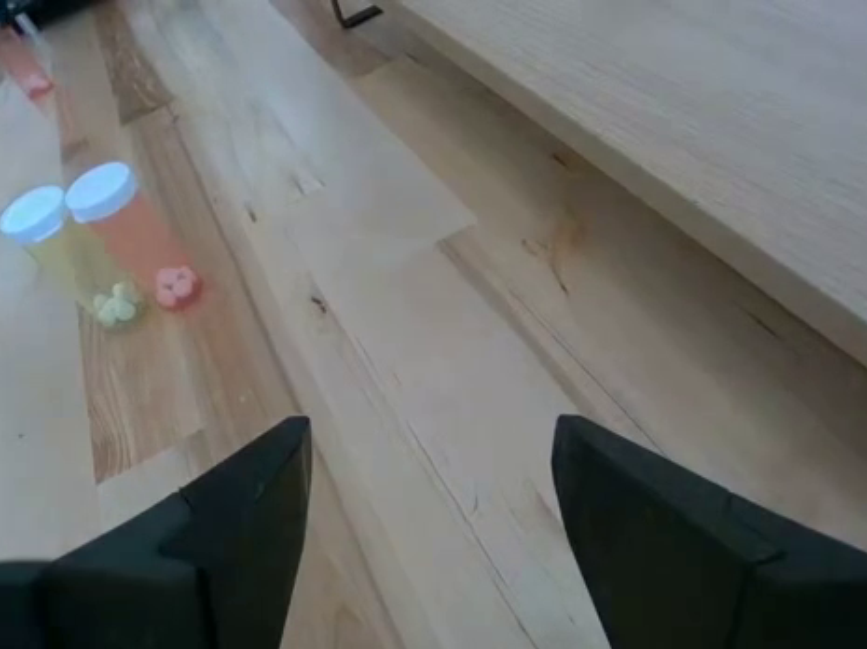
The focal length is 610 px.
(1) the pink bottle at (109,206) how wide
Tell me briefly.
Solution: Somewhere near 2.4 cm.
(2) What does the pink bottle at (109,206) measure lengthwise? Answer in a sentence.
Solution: It measures roughly 6.4 cm.
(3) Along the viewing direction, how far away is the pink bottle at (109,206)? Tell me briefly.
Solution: 22.0 cm, roughly.
